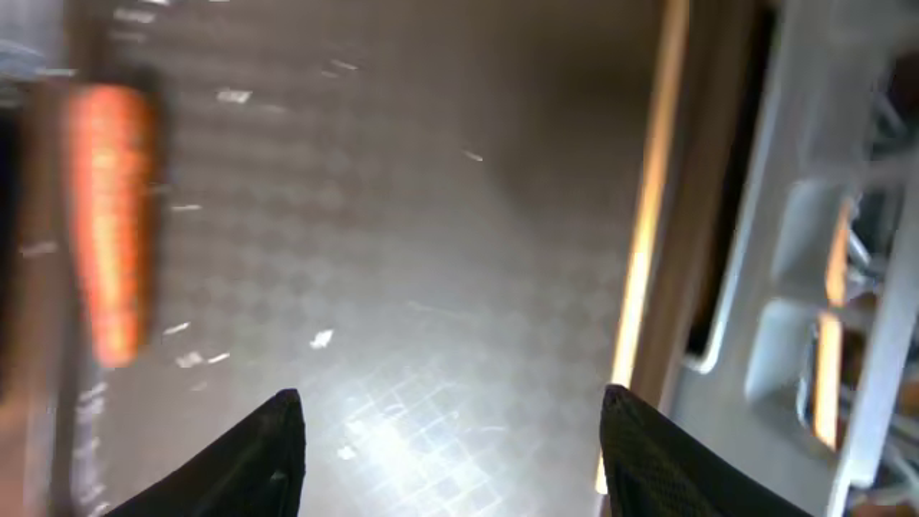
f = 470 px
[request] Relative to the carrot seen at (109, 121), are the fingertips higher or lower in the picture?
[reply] lower
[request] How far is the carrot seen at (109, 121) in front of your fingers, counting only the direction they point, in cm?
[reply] 14.0 cm
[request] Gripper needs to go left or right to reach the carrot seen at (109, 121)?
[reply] left
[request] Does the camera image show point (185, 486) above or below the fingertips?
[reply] below
